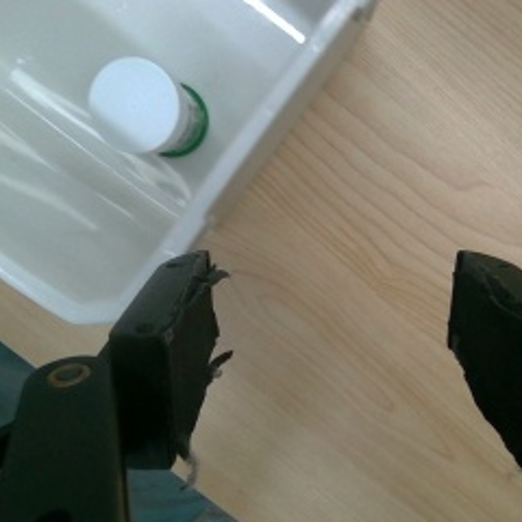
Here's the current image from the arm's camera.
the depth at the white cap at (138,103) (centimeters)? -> 20.1
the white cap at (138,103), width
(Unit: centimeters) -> 4.2
